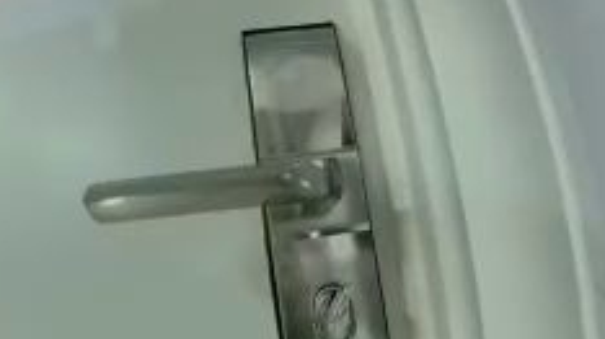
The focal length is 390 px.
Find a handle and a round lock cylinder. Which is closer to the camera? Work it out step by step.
Handle: pixel (210, 190), depth ≈ 18.8 cm
Round lock cylinder: pixel (334, 311), depth ≈ 24.1 cm
Compare the depths: 18.8 < 24.1
Answer: handle
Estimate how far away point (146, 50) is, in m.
0.27
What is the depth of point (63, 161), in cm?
25.6
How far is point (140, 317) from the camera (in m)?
0.24
